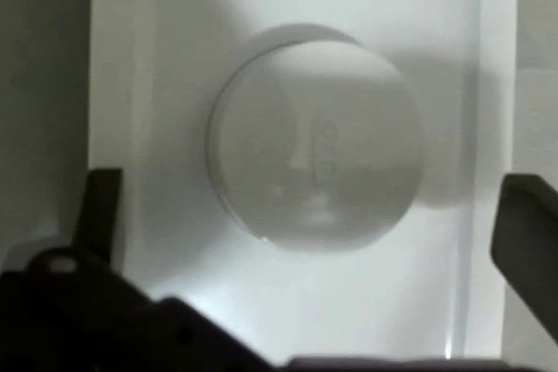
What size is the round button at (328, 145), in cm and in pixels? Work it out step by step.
Actual size ~ 5.0 cm
Opposite edges: (207, 145), (422, 145)
Size in pixels = 422 - 207 = 215 px
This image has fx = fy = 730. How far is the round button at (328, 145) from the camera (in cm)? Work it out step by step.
Depth = focal length * actual size / size in pixels = 730 * 5.0 / 215 = 17.0 cm
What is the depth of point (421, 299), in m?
0.186
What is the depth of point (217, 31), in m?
0.176
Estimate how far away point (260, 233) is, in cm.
16.6
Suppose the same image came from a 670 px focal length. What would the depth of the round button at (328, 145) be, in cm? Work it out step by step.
Depth = focal length * actual size / size in pixels = 670 * 5.0 / 215 = 15.6 cm
